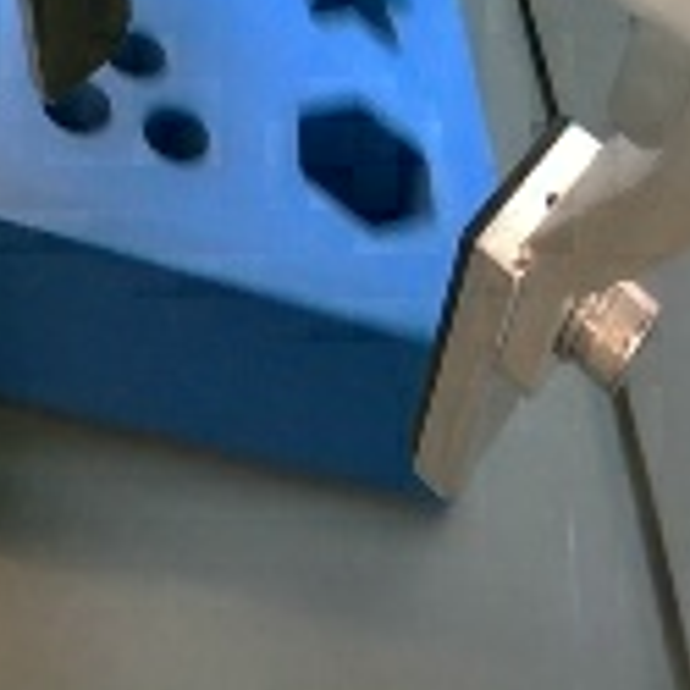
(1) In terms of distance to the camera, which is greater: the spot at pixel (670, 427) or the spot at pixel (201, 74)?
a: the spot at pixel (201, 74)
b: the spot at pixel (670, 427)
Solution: b
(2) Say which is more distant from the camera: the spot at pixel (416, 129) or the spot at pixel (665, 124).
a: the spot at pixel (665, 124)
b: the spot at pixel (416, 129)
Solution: b
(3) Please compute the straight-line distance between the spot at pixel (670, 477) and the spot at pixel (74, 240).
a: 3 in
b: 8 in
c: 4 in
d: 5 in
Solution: b
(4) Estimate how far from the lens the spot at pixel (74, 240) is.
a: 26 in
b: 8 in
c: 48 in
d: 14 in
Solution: b
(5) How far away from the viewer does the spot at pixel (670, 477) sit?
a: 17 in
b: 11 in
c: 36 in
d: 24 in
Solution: b
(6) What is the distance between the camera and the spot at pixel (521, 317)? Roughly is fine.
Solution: 5 in
